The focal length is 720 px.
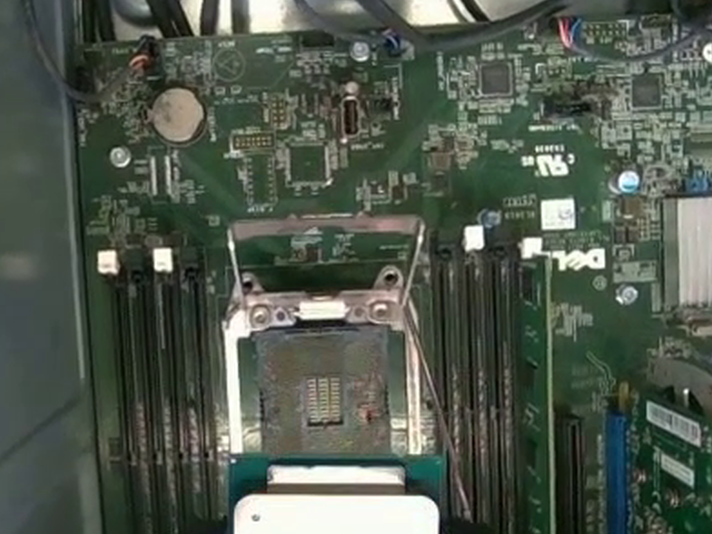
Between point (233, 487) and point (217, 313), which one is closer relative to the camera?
point (233, 487)

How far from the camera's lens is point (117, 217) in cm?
27.7

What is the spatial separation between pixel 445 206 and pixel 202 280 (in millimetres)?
100

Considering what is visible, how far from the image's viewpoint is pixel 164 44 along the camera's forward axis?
27.4cm

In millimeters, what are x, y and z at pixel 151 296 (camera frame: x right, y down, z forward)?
(-80, 12, 275)

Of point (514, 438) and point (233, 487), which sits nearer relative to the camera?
point (233, 487)

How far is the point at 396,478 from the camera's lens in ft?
0.509

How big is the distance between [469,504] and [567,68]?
17.7cm

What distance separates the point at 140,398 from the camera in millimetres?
280

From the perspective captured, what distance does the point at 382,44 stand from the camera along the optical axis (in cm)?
27.9

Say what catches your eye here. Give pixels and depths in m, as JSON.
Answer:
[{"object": "motherboard", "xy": [316, 137], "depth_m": 0.281}, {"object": "socket", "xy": [324, 378], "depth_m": 0.283}]

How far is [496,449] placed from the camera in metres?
0.292

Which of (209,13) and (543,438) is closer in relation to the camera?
(543,438)

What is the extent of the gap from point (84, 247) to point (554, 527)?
209 millimetres

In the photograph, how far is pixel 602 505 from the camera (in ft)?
0.981

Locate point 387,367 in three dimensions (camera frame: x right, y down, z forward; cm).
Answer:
(1.2, 4.0, 28.6)

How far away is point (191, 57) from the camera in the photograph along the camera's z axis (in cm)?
27.5

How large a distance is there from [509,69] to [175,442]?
0.197 meters
